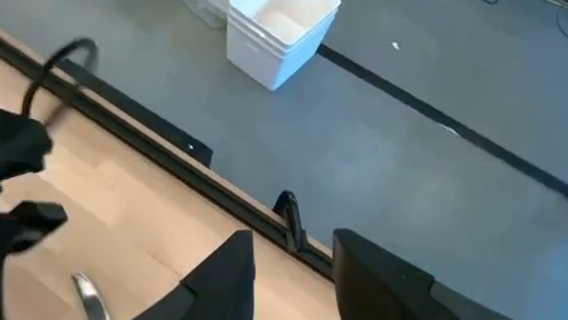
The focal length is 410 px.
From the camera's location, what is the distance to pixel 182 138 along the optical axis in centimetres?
97.4

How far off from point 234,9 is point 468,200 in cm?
119.0

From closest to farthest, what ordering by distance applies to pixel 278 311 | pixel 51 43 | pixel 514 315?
pixel 278 311
pixel 514 315
pixel 51 43

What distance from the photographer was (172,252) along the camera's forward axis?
47.8cm

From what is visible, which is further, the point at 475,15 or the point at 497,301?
the point at 475,15

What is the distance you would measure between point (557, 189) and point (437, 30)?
95.8 cm

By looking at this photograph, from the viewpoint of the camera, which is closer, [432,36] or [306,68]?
[306,68]

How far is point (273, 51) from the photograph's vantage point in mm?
1590

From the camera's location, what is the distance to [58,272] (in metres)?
0.437

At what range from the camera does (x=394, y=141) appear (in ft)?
5.851

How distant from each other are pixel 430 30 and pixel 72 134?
6.808ft

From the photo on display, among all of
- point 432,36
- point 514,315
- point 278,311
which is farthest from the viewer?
point 432,36

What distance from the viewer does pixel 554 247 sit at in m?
1.692

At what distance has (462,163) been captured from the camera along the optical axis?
1.802 metres

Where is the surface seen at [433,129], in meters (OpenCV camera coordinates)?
(0.649, -0.130, 1.862)

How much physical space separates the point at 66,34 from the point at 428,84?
1.627m

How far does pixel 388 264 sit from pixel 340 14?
2192 millimetres

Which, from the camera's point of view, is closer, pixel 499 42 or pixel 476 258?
pixel 476 258

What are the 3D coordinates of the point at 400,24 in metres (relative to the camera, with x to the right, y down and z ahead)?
(0.589, -0.688, 2.187)

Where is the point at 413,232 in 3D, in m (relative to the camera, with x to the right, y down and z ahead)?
(0.483, 0.273, 1.577)

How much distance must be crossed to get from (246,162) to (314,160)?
0.275 metres

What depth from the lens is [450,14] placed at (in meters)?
2.327

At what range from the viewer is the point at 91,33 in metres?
1.717
